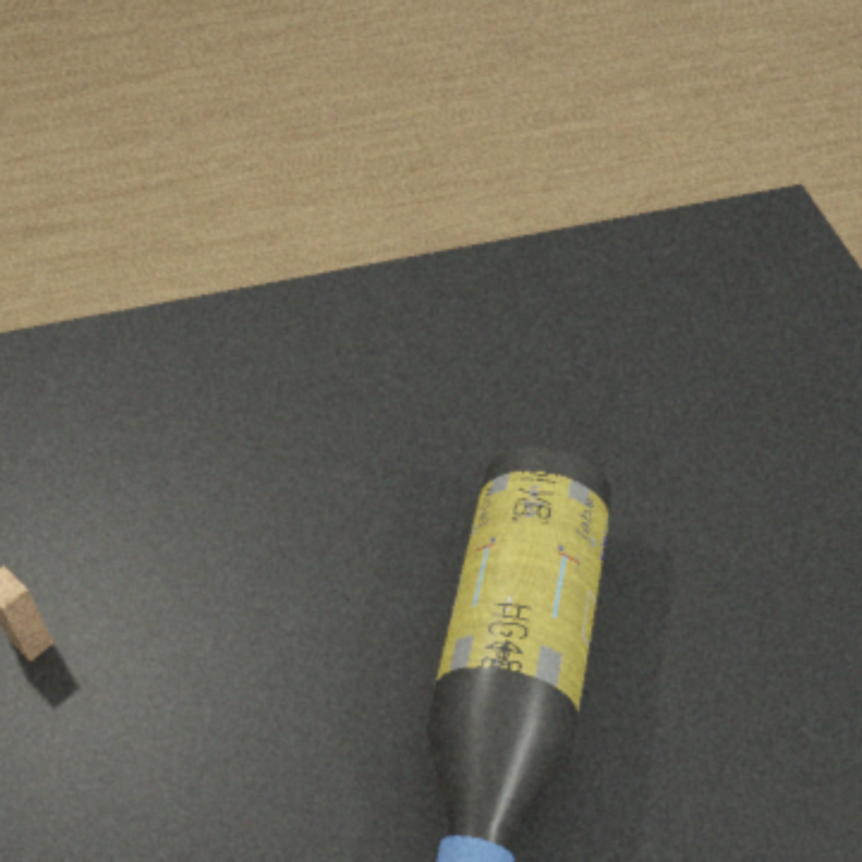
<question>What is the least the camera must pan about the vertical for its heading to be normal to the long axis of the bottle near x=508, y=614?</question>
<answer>78 degrees</answer>
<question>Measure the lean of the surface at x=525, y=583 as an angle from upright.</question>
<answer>87 degrees</answer>
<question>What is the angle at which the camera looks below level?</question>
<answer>53 degrees</answer>
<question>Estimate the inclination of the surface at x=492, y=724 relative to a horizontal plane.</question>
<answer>26 degrees</answer>
